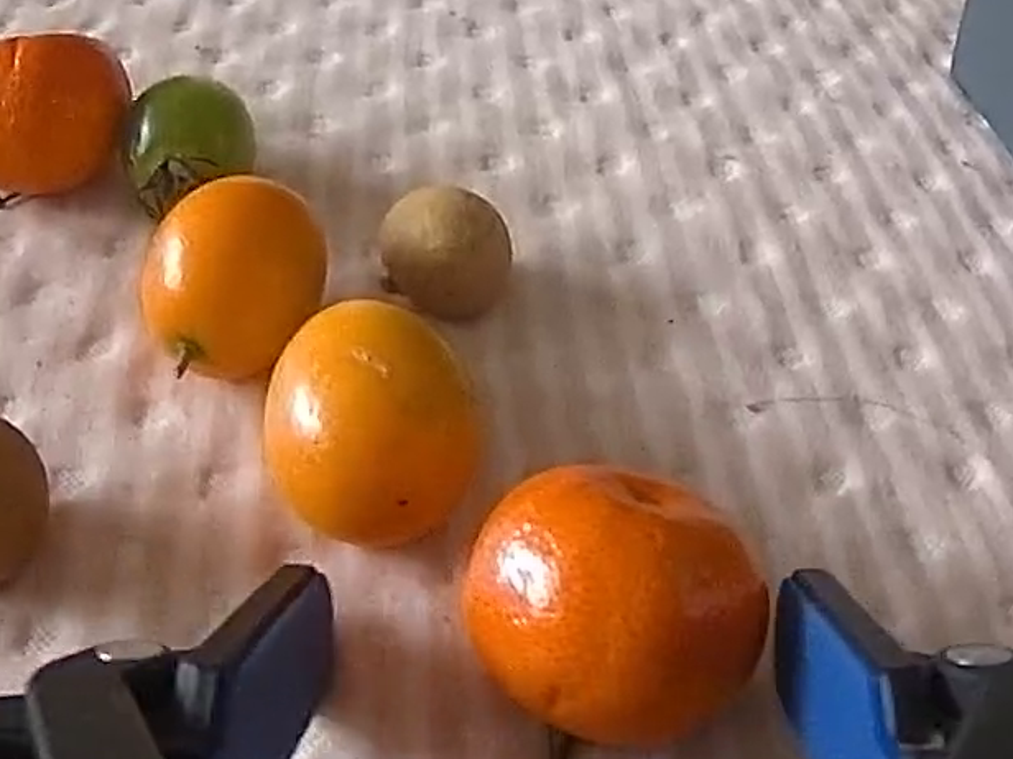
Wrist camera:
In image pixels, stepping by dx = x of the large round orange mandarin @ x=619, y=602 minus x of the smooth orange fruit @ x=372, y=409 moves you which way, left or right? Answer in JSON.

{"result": "right"}

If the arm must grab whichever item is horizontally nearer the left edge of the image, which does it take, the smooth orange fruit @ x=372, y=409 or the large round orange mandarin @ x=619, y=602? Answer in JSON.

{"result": "the smooth orange fruit"}

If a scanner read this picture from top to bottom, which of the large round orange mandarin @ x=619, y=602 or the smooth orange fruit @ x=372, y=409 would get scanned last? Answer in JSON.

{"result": "the large round orange mandarin"}

